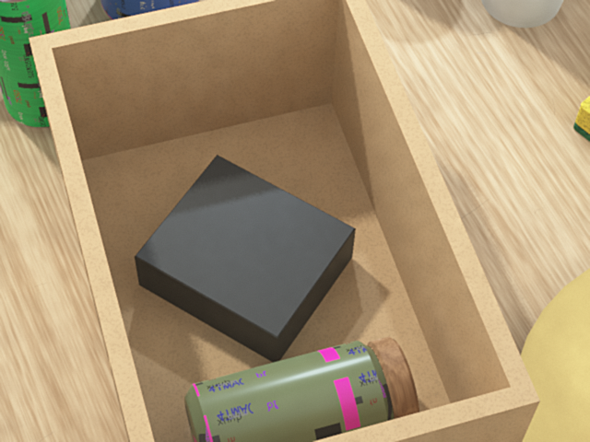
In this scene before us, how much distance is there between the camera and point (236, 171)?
2.650 feet

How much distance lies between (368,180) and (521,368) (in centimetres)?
21.9

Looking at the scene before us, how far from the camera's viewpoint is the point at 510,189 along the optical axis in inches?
33.57

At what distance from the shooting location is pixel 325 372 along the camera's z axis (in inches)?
27.96

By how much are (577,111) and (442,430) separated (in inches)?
13.11

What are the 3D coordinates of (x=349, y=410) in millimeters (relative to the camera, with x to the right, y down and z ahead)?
(30, 103, 704)

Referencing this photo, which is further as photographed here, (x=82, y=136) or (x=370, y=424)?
(x=82, y=136)

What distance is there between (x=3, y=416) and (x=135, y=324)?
0.313ft

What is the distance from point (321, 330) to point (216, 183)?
4.41 inches

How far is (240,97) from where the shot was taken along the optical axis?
0.848 meters

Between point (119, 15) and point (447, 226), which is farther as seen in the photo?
point (119, 15)

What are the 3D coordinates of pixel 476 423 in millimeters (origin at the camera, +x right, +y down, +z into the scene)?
(90, 101, 641)

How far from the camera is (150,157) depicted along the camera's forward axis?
2.811ft

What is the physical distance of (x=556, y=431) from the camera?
0.749m

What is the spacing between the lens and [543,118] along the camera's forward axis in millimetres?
884

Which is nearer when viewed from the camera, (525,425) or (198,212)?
(525,425)

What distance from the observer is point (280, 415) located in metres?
0.698
